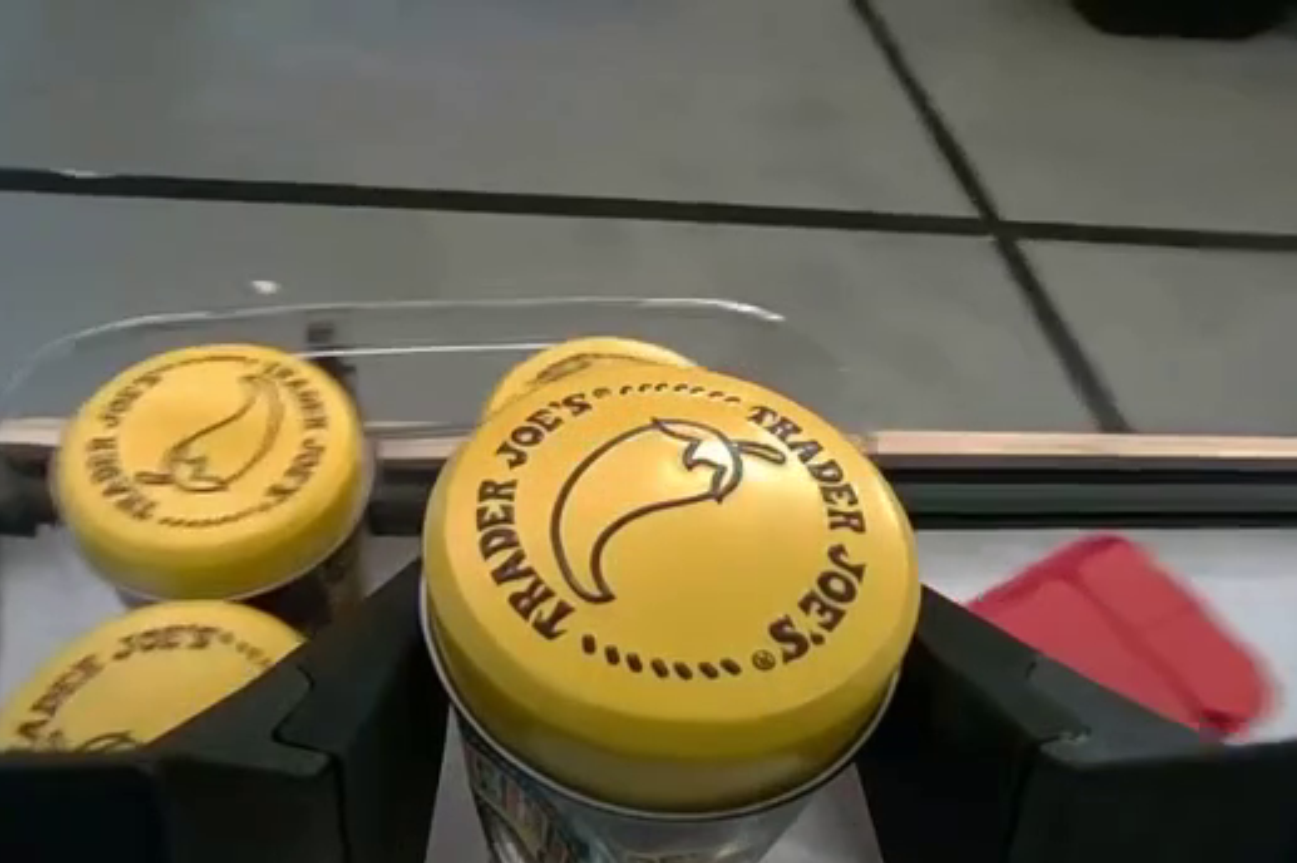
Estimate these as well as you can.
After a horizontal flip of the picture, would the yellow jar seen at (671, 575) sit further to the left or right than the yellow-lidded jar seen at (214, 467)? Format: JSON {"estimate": "left"}
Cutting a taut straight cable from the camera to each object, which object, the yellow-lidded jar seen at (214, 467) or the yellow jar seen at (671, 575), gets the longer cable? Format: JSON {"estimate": "the yellow-lidded jar"}
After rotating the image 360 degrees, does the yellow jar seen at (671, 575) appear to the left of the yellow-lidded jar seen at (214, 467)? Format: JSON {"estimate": "no"}
